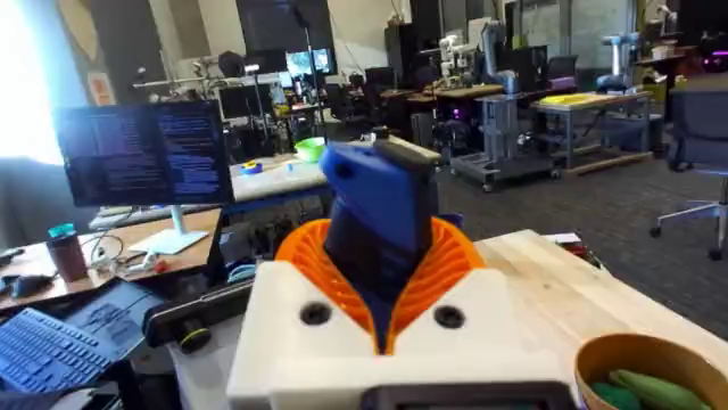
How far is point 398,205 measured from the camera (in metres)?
0.158

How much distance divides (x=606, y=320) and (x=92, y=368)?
2.794 ft

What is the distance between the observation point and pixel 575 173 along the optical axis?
3943 millimetres

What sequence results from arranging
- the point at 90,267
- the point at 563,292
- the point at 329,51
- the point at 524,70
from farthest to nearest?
the point at 329,51 > the point at 524,70 > the point at 90,267 > the point at 563,292

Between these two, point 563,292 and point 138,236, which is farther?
point 138,236

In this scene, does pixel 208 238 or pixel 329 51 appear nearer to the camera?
pixel 208 238

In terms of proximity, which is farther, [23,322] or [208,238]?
[208,238]

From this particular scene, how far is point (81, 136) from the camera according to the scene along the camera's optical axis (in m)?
1.227

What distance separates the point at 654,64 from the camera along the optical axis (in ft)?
14.349

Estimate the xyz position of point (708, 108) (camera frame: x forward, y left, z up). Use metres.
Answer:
(2.198, -1.795, 0.479)

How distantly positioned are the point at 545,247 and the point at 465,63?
4.257m

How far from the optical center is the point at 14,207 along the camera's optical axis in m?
2.404

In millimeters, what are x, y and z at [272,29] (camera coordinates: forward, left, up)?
(5272, 1223, 2157)

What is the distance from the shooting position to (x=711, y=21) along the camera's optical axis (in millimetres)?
4152

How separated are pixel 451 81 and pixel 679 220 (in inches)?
112.05

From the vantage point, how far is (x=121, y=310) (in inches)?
34.32

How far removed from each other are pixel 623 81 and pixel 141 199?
14.478ft

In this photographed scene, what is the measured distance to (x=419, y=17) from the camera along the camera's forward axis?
5.501m

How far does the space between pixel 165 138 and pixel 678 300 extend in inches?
89.14

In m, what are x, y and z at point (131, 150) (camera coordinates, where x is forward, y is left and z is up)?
(1.220, 0.697, 0.142)

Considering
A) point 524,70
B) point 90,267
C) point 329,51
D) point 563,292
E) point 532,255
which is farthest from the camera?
point 329,51

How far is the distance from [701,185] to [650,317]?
11.059ft

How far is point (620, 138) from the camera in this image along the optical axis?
4238 mm
